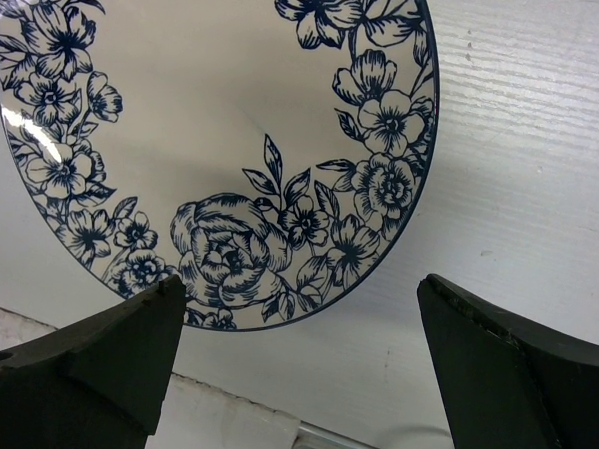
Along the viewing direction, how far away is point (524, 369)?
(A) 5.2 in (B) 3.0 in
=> (B) 3.0 in
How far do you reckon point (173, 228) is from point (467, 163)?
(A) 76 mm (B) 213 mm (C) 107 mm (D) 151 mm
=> (D) 151 mm
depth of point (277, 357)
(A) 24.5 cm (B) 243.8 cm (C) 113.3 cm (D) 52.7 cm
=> (A) 24.5 cm
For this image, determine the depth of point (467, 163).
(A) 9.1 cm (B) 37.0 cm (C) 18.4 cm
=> (C) 18.4 cm
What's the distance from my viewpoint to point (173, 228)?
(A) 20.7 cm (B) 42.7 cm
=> (A) 20.7 cm
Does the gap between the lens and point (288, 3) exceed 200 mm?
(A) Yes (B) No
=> (B) No
